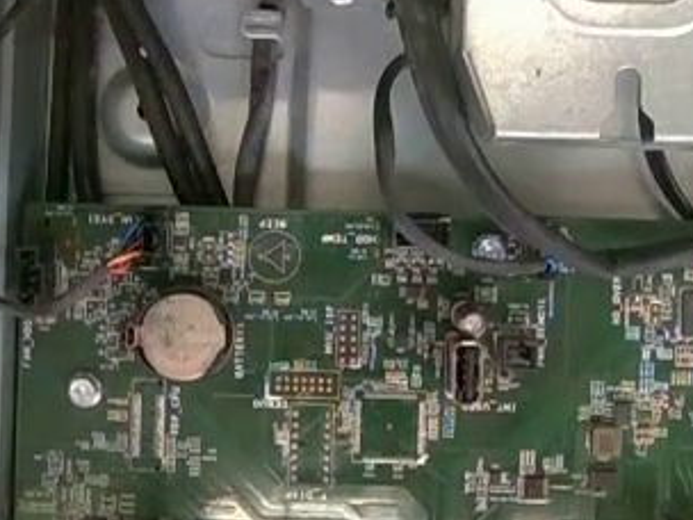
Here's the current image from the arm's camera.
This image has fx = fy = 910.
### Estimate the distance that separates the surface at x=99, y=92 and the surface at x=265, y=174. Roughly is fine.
~2 inches

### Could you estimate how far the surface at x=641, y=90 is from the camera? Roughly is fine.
Around 5 inches.

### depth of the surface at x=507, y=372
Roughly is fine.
Its depth is about 8 inches.

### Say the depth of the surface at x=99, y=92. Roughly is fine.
Close to 9 inches.

